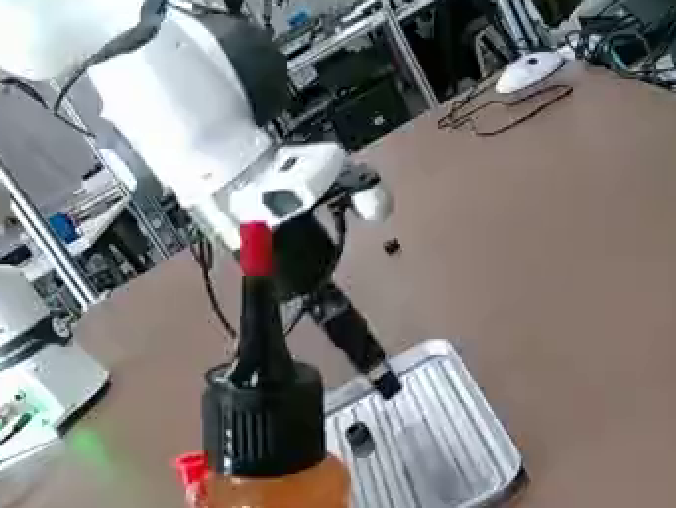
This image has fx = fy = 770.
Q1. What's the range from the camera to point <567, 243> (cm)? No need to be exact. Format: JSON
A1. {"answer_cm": 83}

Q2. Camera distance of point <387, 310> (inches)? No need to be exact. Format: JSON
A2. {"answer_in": 36}

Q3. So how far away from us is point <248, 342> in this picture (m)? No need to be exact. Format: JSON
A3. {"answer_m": 0.13}

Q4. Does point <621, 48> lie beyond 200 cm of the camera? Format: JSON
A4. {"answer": false}

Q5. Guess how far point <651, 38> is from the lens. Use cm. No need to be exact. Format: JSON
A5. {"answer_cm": 128}

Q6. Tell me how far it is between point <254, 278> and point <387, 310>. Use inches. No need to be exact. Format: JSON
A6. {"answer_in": 31}

